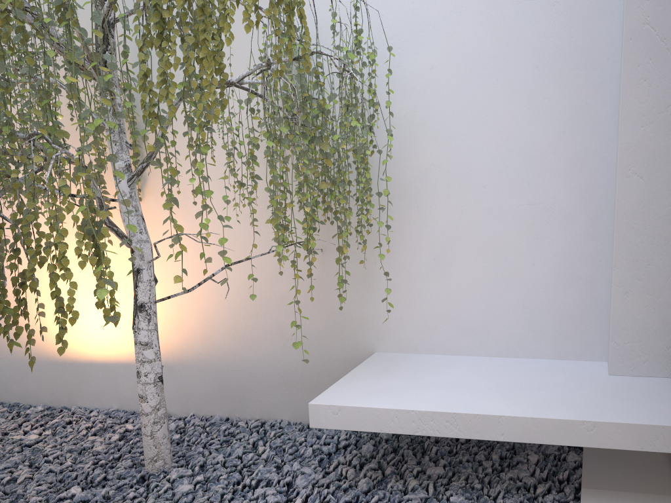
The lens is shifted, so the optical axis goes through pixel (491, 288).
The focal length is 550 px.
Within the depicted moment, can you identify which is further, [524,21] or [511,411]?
[524,21]

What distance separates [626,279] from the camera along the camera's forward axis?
2339 mm

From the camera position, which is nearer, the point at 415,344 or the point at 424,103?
the point at 424,103

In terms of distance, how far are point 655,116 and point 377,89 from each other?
4.18 ft

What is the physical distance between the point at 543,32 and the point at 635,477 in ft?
6.42

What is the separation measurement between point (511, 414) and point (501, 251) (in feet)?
2.83

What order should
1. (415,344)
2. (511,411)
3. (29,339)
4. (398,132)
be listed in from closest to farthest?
(29,339) < (511,411) < (398,132) < (415,344)

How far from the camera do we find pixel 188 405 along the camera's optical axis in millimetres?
3093

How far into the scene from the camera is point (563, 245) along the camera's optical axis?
8.37 feet

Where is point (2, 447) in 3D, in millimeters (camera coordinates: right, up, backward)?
(-2424, -791, -2752)

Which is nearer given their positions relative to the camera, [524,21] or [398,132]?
[524,21]

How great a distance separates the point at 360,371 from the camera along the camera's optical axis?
2.54 m

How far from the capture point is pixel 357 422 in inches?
84.1

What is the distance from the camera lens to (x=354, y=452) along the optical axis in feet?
8.52

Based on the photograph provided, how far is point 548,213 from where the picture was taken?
2.54 meters

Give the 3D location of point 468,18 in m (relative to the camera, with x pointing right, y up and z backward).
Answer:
(-0.12, 1.20, -2.45)

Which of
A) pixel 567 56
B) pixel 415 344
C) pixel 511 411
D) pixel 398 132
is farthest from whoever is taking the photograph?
pixel 415 344

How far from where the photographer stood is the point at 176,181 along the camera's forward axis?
170 centimetres

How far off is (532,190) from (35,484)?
2485mm

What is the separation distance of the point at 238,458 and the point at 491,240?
1.56 metres

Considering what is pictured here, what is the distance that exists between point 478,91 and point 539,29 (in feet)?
1.20

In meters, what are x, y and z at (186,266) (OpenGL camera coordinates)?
(-1.62, 0.12, -2.94)

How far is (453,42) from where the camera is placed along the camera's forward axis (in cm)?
248
